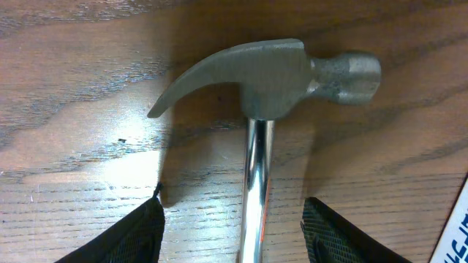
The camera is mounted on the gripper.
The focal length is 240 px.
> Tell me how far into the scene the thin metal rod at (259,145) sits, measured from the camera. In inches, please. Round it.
3
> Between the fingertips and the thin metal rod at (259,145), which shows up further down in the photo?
the fingertips
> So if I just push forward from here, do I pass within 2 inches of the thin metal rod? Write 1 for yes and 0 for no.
1
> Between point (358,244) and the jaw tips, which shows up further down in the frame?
point (358,244)
